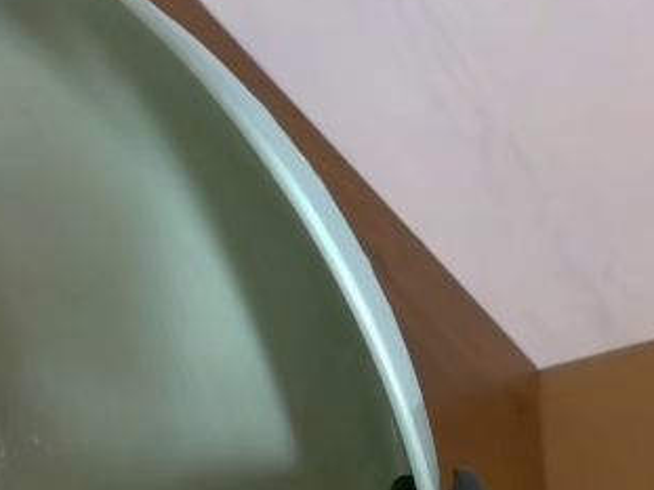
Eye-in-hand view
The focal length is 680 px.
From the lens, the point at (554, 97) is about 63 cm away.
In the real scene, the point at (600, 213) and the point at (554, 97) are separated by 16 cm, point to point.
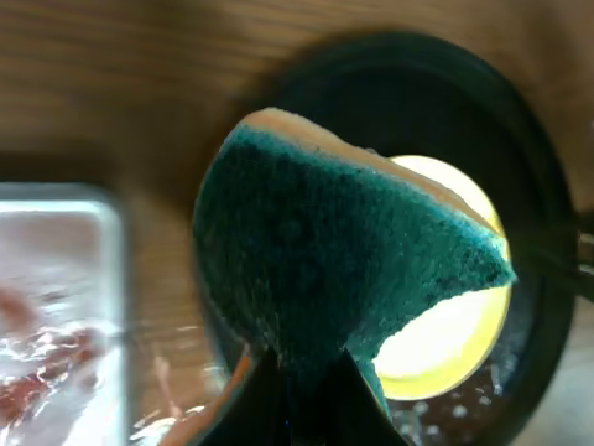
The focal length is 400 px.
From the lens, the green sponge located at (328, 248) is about 8 cm away.
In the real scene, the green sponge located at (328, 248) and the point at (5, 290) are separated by 22 cm, point to point.
